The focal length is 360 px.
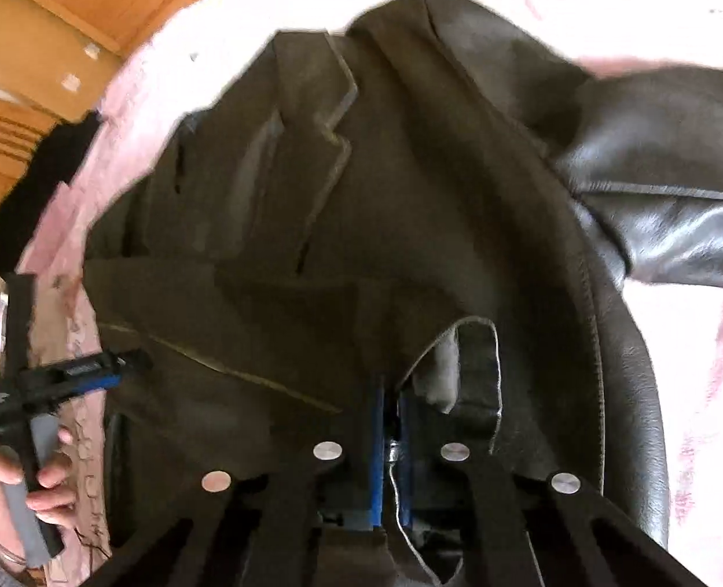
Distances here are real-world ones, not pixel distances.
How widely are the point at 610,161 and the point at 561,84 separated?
2.99 inches

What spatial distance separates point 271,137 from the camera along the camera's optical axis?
0.925ft

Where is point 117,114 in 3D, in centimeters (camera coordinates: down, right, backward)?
(-48.3, -67.5, -71.5)

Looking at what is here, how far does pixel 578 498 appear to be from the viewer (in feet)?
0.193

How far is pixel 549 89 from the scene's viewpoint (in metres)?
0.187

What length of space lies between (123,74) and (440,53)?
1318 millimetres

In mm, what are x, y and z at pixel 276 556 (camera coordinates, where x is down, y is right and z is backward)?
(46, -16, -50)

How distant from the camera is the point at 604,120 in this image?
158mm

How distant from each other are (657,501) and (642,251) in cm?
13.2

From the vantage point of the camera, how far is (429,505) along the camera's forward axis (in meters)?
0.066

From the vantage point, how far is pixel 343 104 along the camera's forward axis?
9.42 inches

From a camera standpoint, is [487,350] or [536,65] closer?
[487,350]

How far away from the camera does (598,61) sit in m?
0.175

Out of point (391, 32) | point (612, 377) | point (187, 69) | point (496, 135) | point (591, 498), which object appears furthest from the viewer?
point (187, 69)

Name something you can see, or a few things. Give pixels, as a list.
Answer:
- jacket (391,225)

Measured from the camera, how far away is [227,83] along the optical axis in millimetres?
403

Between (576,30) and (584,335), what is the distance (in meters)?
0.245

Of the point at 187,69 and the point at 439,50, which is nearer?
the point at 439,50
